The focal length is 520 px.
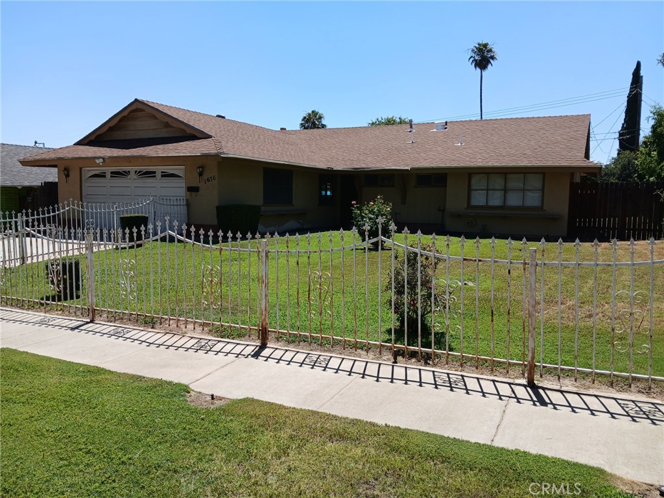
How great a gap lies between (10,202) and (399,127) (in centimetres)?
2056

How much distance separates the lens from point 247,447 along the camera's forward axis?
3.89 m

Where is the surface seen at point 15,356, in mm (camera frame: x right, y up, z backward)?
(-3675, -1253, -6023)

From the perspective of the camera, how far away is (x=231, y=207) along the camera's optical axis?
16.7 meters

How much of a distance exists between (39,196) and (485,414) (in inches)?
987

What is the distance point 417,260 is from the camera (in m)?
6.07

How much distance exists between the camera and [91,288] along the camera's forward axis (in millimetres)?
7883

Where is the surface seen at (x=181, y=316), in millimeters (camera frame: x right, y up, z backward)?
(-2349, -1060, -8125)

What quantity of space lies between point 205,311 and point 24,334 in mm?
2500

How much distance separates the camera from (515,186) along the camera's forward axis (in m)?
19.1

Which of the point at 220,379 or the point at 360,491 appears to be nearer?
the point at 360,491

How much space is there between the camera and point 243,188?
1838cm

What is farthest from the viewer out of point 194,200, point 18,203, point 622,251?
point 18,203

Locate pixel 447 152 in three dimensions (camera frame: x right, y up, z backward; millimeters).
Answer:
(4600, 3848, -20750)

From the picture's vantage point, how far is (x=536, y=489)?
336 centimetres

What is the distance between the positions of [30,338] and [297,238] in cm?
384

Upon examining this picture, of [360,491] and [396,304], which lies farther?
[396,304]

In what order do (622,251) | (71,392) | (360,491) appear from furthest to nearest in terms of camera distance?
(622,251) → (71,392) → (360,491)

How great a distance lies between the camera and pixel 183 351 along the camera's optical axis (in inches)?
254

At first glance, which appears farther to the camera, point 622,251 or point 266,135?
point 266,135

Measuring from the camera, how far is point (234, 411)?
455 centimetres

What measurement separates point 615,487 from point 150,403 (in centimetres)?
371

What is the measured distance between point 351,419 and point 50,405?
2680 millimetres
